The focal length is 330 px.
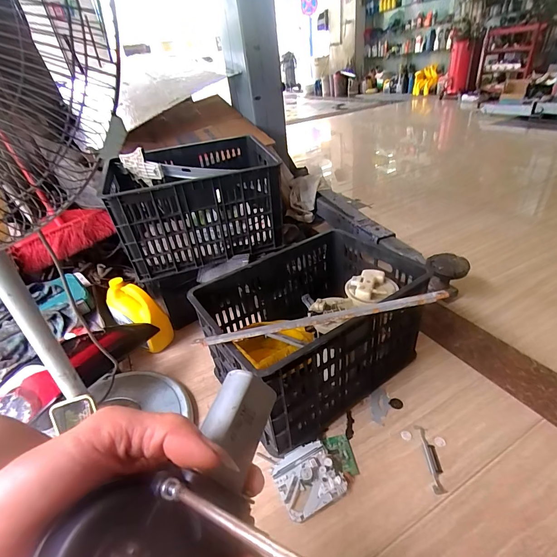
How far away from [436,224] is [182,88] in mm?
1341

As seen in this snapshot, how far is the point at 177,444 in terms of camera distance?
0.16m

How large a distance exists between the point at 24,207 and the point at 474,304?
3.757 ft

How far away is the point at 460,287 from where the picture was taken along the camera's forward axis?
1100mm

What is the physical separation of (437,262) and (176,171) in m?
0.84

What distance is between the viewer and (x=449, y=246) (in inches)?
53.16

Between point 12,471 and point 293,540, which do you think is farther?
point 293,540

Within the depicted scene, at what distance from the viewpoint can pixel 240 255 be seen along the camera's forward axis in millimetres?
985

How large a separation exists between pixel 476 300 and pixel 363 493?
722 mm

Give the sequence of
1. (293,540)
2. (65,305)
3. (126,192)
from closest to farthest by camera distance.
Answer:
(293,540)
(126,192)
(65,305)

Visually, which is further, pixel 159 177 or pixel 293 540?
pixel 159 177

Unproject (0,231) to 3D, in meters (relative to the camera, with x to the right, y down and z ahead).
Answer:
(-0.349, -0.059, 0.409)

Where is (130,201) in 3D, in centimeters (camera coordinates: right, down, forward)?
(-36.0, -18.9, 79.5)

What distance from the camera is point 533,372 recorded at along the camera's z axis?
0.80 metres

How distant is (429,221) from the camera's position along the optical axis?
1657 millimetres

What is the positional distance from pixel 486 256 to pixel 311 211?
800mm

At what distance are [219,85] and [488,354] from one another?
159.1 centimetres

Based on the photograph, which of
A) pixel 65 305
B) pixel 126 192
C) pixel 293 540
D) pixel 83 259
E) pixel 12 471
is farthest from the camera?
pixel 83 259

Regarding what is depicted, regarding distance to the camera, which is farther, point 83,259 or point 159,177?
point 83,259

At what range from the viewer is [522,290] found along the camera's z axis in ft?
3.50

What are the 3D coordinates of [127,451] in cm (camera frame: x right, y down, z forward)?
(-7.4, 8.5, 16.0)

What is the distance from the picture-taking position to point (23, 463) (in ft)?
0.48

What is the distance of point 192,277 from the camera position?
1.02m
